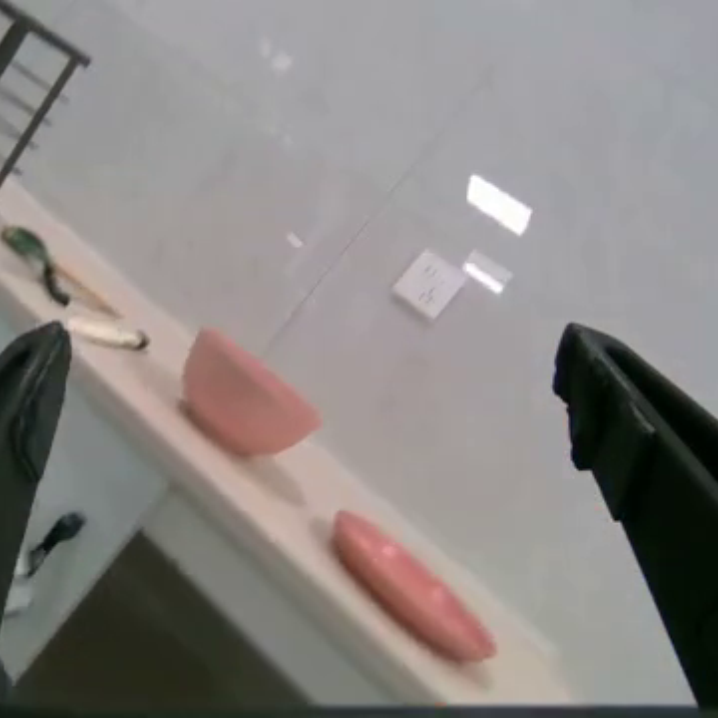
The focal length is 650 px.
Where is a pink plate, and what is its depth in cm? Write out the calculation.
Position in the image: (427, 615)
Endpoints: (334, 523), (483, 659)
Apparent size = √((483 − 334)² + (659 − 523)²) = 202 px
Actual size ≈ 15.5 cm
Distance from the camera = focal length × actual size / apparent size = 650 × 15.5 / 202 = 49.9 cm
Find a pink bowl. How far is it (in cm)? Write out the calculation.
Position in the image: (246, 407)
Endpoints: (187, 359), (291, 446)
Apparent size = √((291 − 187)² + (446 − 359)²) = 136 px
Actual size ≈ 12.4 cm
Distance from the camera = focal length × actual size / apparent size = 650 × 12.4 / 136 = 59.3 cm
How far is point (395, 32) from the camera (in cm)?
108.1
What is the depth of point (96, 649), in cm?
47.8
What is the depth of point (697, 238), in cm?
91.3
